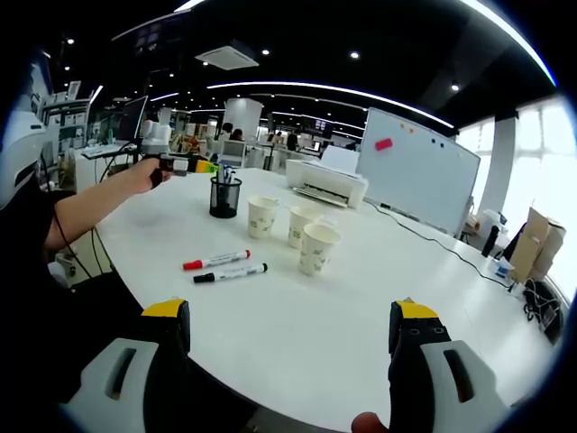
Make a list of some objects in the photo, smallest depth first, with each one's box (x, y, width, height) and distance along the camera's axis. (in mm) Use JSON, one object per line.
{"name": "black marker", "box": [194, 263, 74, 20], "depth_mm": 271}
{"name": "red marker", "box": [183, 250, 68, 21], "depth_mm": 288}
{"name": "white paper cup", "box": [299, 224, 42, 51], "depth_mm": 319}
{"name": "white paper cup", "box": [288, 207, 35, 41], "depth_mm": 406}
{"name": "white paper cup", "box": [249, 197, 30, 42], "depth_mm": 408}
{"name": "black mesh pen holder", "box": [209, 177, 34, 41], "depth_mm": 476}
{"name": "white printer", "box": [286, 160, 83, 48], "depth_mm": 950}
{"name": "whiteboard", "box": [357, 108, 123, 127], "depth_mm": 1018}
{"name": "red whiteboard eraser", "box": [375, 138, 18, 14], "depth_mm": 1056}

